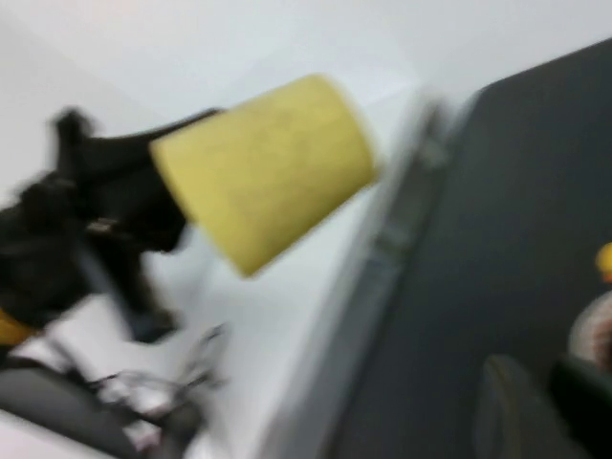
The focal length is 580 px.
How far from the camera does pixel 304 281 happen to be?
88.8 cm

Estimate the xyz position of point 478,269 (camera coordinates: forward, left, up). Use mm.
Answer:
(598, -186, -34)

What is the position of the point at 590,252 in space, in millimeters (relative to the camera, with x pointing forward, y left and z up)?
(492, -246, -14)

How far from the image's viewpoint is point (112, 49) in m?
1.195

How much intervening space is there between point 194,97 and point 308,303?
1.985ft

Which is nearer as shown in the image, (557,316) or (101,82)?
(557,316)

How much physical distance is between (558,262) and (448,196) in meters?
0.215

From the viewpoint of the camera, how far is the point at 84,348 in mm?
1157

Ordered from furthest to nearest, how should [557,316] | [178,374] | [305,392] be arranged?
[178,374], [305,392], [557,316]

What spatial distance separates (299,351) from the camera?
79.2 cm

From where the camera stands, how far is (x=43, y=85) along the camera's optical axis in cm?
116.2

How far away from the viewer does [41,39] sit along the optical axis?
1.188 m

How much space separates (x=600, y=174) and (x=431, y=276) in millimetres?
205

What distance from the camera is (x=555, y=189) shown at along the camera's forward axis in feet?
1.849

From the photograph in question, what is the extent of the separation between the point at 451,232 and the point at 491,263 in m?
0.088

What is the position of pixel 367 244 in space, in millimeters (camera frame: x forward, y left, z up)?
(830, -100, -11)

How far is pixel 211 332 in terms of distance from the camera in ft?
3.605

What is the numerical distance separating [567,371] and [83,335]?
116.3 cm

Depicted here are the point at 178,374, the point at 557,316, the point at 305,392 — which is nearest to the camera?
the point at 557,316

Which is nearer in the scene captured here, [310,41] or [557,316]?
[557,316]

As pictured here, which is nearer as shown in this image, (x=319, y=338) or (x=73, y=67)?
(x=319, y=338)

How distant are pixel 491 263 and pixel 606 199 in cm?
12.3

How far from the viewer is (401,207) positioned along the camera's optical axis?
0.846m
